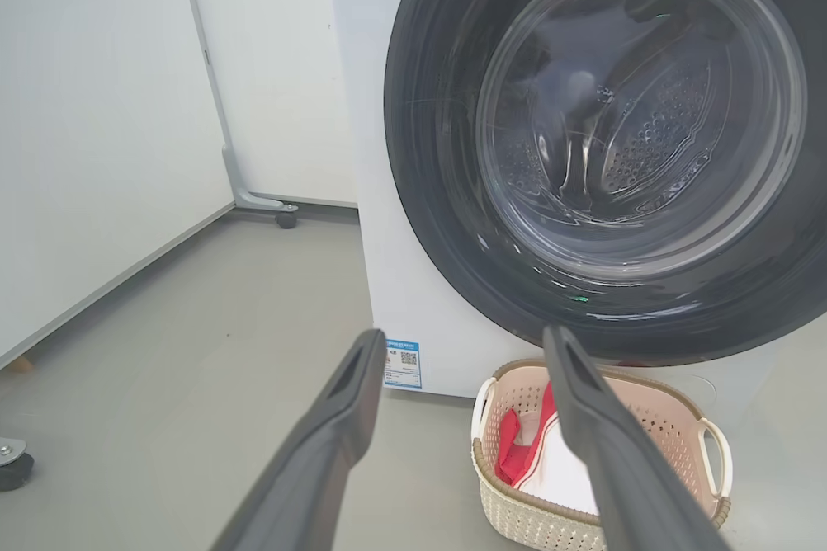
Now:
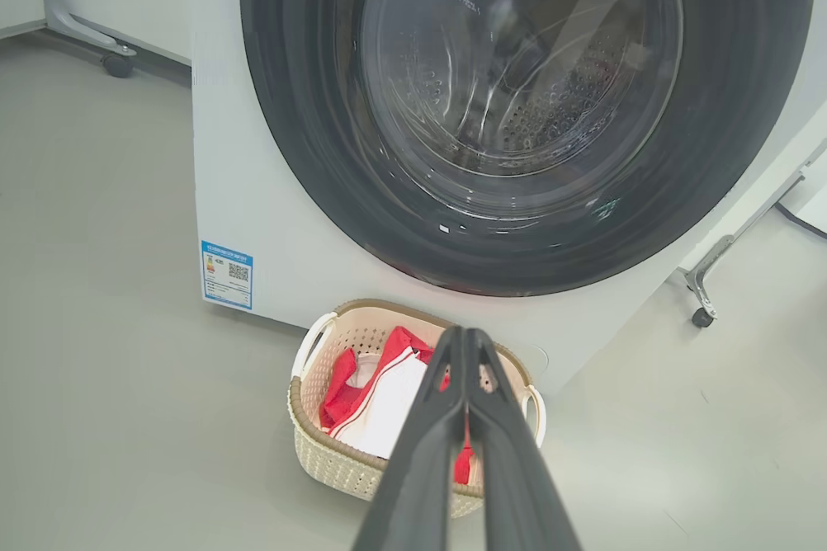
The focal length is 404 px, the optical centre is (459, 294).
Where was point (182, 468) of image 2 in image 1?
[396, 532]
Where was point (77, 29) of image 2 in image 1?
[256, 201]
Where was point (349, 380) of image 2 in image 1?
[516, 440]
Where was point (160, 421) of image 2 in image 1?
[372, 493]
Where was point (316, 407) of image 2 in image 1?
[493, 468]
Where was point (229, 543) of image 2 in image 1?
out of view
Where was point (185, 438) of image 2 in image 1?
[393, 506]
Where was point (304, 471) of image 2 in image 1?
[496, 531]
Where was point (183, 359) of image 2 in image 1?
[379, 438]
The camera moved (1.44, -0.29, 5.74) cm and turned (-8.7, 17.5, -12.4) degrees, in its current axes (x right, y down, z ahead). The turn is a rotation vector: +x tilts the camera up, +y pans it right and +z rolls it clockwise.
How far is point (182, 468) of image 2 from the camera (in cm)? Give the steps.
Same point in image 1: (396, 532)
Lens distortion: too large to triangulate
Estimated depth ≈ 41.4 cm
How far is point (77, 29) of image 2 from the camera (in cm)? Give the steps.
Same point in image 1: (256, 201)
Lens distortion: too large to triangulate
Estimated depth ≈ 75.2 cm
